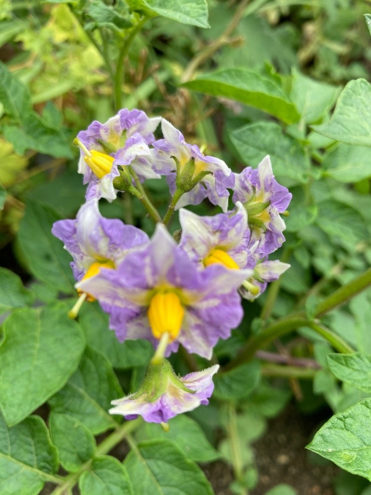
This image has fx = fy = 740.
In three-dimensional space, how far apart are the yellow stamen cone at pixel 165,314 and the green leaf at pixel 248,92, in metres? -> Approximately 0.089 metres.
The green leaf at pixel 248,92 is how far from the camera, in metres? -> Approximately 0.220 metres.
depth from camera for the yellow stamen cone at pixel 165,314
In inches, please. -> Approximately 6.2 inches.
